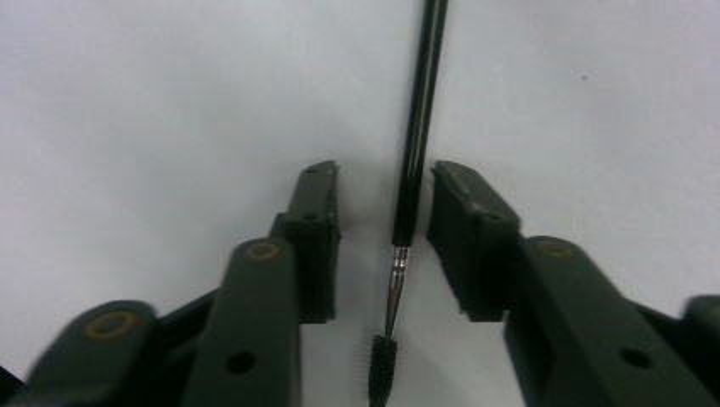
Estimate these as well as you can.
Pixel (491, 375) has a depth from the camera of 11.6 centimeters.
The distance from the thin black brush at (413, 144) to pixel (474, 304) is 4.5 centimeters.
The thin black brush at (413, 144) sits 9.8 centimeters from the camera.
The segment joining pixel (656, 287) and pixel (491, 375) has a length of 5.6 centimeters.
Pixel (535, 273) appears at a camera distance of 6.1 centimeters.
